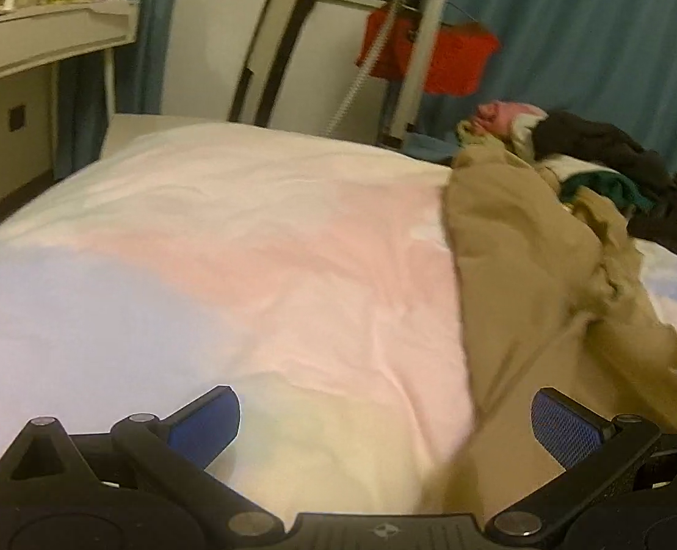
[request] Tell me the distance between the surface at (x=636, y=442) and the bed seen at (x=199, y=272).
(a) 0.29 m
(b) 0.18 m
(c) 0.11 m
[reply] (a)
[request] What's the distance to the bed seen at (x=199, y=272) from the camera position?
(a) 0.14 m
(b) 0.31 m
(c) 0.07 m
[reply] (b)
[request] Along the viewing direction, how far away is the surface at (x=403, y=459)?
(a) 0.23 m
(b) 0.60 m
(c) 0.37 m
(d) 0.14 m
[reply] (a)
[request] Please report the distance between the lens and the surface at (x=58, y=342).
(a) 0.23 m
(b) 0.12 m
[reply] (a)
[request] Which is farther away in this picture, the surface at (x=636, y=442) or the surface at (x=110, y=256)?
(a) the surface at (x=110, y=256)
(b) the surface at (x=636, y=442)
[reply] (a)
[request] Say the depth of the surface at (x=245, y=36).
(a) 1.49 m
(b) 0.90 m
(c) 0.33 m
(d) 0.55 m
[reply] (a)
